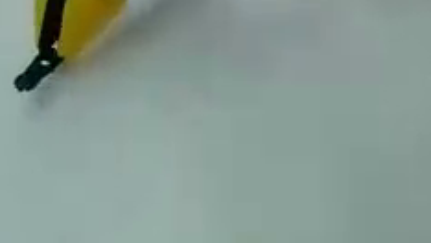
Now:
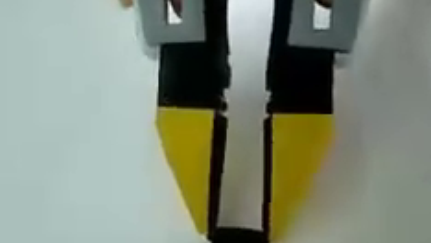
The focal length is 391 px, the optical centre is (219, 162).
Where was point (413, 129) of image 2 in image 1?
[401, 84]
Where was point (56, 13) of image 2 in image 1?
hidden
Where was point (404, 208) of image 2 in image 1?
[397, 158]
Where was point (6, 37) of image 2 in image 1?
[1, 29]
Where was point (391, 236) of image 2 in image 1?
[387, 184]
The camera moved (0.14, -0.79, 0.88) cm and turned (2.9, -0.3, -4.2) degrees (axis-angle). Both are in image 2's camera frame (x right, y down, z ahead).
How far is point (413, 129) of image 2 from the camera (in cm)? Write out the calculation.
In image 1: (401, 84)
Lens distortion: too large to triangulate
Depth ≈ 18.1 cm
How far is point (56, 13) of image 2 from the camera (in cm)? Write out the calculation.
In image 1: hidden, so can't triangulate
Depth ≈ 27.8 cm
